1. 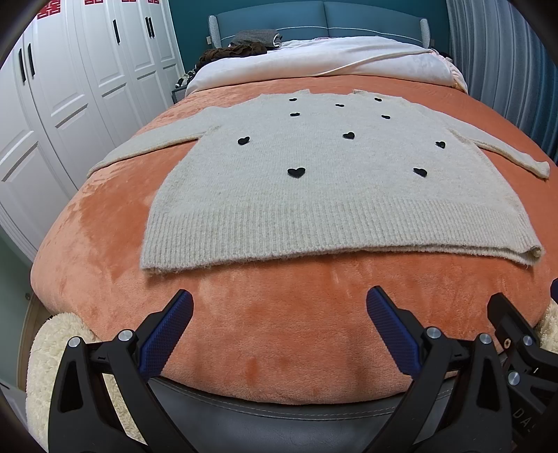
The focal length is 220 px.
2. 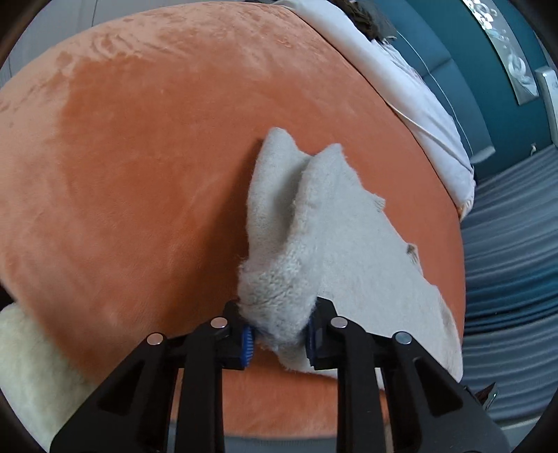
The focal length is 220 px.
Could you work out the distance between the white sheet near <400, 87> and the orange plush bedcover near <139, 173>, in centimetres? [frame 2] About 98.1cm
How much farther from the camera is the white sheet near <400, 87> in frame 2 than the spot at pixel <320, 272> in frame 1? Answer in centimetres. 50.2cm
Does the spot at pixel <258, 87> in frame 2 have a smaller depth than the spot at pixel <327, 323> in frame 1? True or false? False
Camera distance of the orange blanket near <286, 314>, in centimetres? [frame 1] About 14.1cm
